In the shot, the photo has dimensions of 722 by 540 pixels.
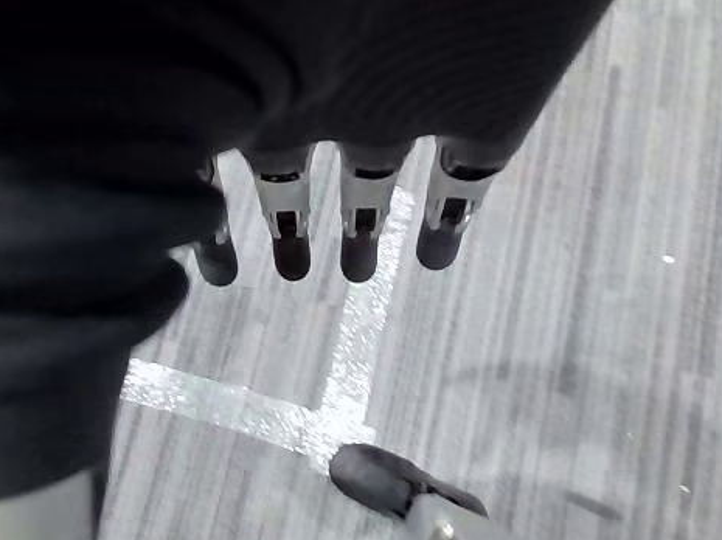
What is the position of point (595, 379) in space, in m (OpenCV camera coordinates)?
(0.258, 0.124, 0.579)

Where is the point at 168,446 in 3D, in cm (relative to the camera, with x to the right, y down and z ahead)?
(-24.8, 22.8, 59.2)

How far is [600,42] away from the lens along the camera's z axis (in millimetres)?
687

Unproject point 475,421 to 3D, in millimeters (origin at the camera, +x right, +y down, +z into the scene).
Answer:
(131, 175, 573)

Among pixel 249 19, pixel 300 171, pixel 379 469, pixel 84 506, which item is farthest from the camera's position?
pixel 379 469

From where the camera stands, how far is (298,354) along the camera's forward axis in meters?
0.61

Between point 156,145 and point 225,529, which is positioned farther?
point 225,529

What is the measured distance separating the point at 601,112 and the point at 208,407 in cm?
60.6

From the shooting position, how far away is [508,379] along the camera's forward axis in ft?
1.91

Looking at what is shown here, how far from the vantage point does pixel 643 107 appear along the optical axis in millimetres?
661

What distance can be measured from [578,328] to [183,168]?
602 mm

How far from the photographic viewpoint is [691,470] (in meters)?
0.55

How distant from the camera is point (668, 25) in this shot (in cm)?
68.6

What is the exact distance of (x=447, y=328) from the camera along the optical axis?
1.978 ft

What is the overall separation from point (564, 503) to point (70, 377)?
0.60 meters

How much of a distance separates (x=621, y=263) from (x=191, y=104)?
638 mm

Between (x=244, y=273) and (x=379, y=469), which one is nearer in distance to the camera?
(x=379, y=469)

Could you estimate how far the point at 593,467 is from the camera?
0.55m

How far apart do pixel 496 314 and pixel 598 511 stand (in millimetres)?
235

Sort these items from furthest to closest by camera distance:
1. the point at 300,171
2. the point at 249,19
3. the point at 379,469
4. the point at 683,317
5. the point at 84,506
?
the point at 683,317
the point at 379,469
the point at 300,171
the point at 84,506
the point at 249,19

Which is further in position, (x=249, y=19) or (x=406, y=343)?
(x=406, y=343)

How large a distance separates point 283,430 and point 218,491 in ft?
0.37

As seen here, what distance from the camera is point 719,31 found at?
67.9 centimetres
